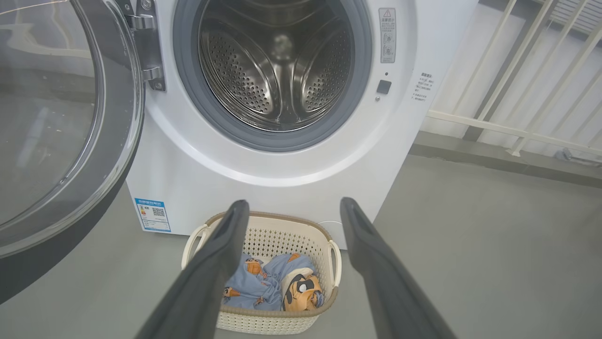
Q: what is distance of the spot at column 230, row 300 to the camera
Give it in mm. Format: JSON
A: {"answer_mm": 444}
Q: Can you tell me which is farther away, the white railing at column 512, row 127 or the cream basket at column 273, row 236? Format: JSON
A: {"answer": "white railing"}
Q: How far away from the viewer does the white washing machine at column 292, row 174 sit (mm)? Format: JSON
A: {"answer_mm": 503}
Q: How far away from the viewer does the spot at column 122, row 274 sit (mm)? Format: JSON
A: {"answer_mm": 484}
